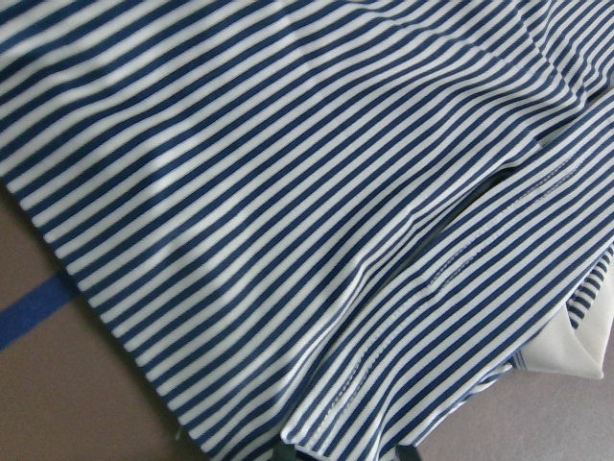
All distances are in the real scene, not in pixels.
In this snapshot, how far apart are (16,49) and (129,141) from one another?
0.134ft

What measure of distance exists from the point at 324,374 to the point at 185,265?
0.068 m

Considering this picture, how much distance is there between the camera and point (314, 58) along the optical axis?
0.569ft

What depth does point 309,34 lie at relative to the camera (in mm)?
170

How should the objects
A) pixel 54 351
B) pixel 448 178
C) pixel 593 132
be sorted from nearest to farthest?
pixel 54 351 < pixel 448 178 < pixel 593 132

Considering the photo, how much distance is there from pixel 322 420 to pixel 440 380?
0.055 metres

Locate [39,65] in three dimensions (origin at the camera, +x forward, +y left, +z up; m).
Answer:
(0.137, 0.083, 0.050)

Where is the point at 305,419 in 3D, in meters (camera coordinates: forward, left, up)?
(0.167, 0.001, -0.072)

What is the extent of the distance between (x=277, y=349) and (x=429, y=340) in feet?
0.229

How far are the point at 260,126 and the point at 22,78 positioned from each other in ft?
0.253

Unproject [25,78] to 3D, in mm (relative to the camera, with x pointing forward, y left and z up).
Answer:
(136, 87, 46)

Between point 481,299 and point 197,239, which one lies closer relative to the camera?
point 197,239

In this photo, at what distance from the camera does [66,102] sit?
0.141 meters

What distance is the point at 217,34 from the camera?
15.5cm

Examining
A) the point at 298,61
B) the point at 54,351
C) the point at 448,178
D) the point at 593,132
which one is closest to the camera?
the point at 54,351

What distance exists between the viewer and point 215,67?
0.518 feet

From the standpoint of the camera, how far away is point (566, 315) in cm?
21.7

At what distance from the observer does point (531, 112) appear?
22.3 cm

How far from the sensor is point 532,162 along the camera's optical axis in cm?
21.5

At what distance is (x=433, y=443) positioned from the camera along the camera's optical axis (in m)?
0.199

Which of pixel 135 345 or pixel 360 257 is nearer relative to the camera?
pixel 135 345

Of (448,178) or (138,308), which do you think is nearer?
(138,308)
